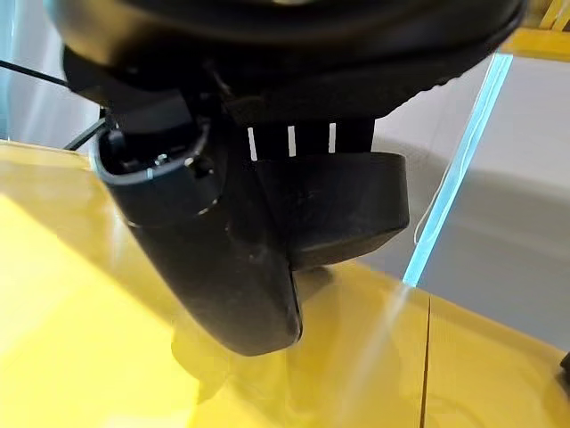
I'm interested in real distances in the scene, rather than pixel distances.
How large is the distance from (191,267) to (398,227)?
6.1 centimetres

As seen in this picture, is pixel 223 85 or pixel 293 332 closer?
pixel 223 85

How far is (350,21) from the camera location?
0.043 metres

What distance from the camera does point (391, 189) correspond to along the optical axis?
0.084 metres

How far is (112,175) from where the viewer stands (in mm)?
56

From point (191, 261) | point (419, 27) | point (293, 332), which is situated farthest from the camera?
point (293, 332)

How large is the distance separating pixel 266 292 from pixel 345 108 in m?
0.053

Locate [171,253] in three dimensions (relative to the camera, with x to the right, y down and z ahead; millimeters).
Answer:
(-26, 7, 63)

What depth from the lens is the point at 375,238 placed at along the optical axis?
0.081 m

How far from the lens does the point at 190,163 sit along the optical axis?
54mm

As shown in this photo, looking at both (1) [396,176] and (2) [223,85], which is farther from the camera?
(1) [396,176]

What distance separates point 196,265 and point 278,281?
2.4 centimetres

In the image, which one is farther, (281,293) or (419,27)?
(281,293)

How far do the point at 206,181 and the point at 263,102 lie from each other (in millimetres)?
21

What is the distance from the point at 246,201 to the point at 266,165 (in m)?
0.026

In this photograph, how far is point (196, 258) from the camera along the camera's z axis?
0.064 metres

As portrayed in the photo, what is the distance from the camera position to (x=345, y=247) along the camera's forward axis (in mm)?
82

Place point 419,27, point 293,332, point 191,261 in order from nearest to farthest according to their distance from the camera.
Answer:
point 419,27
point 191,261
point 293,332

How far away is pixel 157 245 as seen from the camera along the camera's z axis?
61 millimetres

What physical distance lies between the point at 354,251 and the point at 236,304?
39 mm

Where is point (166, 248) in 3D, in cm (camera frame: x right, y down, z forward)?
(-2.7, 0.6, 6.2)

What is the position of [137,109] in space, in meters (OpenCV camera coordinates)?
(-0.030, -0.023, 0.055)

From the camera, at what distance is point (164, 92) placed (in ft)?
0.175
